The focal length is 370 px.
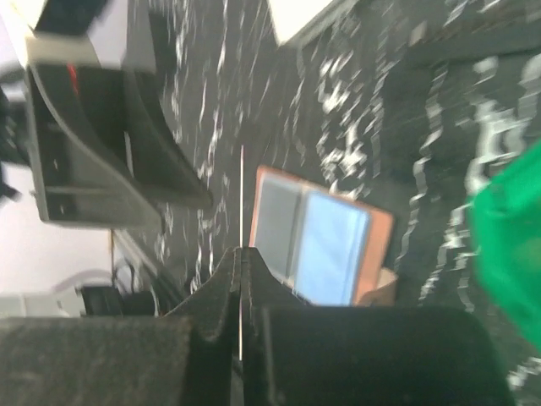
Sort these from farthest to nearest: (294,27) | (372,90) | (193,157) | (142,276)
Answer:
(142,276), (193,157), (294,27), (372,90)

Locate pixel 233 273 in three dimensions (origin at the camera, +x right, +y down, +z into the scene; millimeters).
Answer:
(-11, 21, 108)

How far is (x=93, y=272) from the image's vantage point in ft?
2.940

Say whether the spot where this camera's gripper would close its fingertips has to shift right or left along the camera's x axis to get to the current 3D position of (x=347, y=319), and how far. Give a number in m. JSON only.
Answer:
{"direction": "right", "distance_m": 0.018}

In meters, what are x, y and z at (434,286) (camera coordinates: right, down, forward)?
(0.109, 0.056, 0.250)

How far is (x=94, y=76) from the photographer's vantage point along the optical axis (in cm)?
24.0

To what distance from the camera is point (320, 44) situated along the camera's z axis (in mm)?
315

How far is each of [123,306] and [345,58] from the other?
0.524 meters

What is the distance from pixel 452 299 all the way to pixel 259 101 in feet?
0.849

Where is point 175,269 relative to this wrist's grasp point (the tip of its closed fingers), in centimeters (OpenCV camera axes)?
(-14.6, 8.9, 44.6)

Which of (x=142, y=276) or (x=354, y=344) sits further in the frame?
(x=142, y=276)

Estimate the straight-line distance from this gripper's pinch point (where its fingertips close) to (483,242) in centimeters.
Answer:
10.7

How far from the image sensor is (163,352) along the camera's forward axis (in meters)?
0.031

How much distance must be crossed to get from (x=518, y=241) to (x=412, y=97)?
12.3cm

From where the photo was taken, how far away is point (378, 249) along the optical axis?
0.280 m

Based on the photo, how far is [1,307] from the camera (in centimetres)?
47.0

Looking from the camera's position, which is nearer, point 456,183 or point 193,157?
point 456,183

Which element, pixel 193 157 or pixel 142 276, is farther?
pixel 142 276

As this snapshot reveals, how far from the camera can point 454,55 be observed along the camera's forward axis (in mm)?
223

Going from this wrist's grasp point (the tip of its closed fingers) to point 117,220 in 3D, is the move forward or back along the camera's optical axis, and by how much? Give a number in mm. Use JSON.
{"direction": "forward", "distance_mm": 76}

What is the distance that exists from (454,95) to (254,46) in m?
0.225

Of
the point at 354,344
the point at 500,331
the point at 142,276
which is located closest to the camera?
the point at 354,344

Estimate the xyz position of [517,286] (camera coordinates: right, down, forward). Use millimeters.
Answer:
(93, 31, 143)

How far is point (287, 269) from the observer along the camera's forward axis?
14.38 inches

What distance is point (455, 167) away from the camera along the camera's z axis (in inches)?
9.23

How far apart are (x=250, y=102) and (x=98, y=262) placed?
697 millimetres

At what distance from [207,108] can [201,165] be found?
76 millimetres
